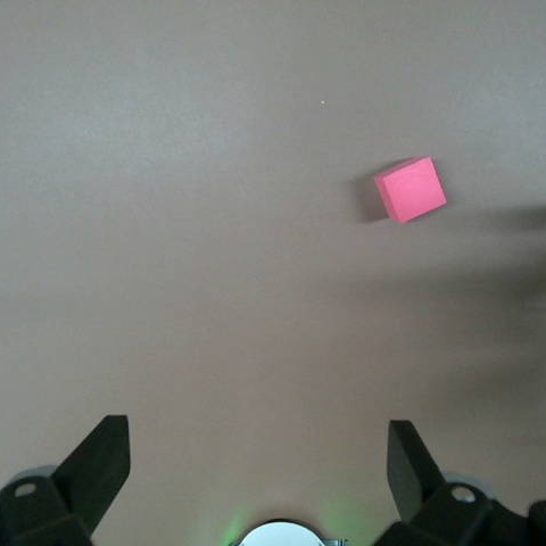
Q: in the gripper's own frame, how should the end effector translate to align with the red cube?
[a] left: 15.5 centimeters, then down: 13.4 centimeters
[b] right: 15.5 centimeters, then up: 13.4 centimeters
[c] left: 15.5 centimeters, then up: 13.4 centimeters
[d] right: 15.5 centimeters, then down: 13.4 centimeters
b
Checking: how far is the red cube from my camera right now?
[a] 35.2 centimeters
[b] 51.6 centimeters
b
